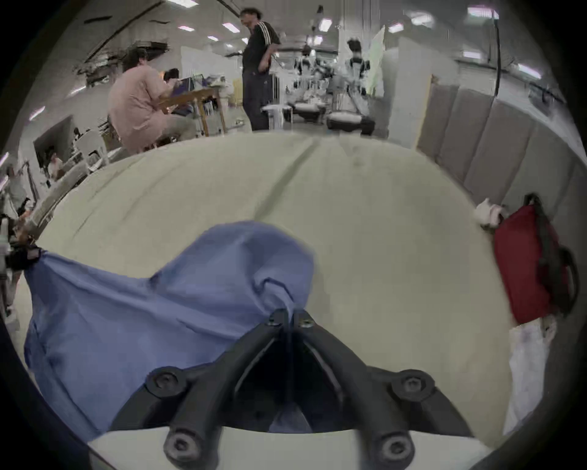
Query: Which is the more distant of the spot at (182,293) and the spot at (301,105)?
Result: Comparing the spot at (182,293) with the spot at (301,105), the object at greater depth is the spot at (301,105).
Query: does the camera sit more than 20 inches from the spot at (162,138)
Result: Yes.
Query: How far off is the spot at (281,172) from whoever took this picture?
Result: In camera coordinates, the spot at (281,172) has a depth of 13.7 inches.
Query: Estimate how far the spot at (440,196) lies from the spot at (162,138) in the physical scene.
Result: The spot at (162,138) and the spot at (440,196) sit about 64.9 inches from each other.
